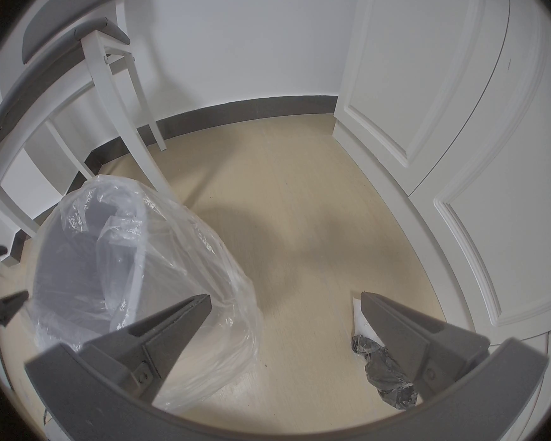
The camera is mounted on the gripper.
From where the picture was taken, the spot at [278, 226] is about 38 centimetres away.
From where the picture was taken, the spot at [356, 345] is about 23 centimetres away.
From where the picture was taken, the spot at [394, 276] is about 31 centimetres away.
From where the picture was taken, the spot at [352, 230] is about 38 centimetres away.
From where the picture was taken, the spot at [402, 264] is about 33 centimetres away.
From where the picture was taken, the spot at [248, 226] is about 39 centimetres away.
